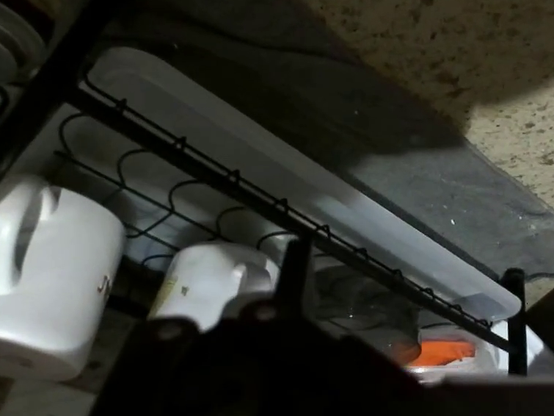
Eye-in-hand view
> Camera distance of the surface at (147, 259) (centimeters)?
~46.5 cm
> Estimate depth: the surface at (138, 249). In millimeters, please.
~460 mm
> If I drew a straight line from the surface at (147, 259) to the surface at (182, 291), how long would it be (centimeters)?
~10.3 cm
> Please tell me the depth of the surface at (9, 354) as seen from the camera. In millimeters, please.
~352 mm
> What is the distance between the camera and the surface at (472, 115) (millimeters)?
~335 mm
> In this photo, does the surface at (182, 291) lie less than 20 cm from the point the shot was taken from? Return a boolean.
False
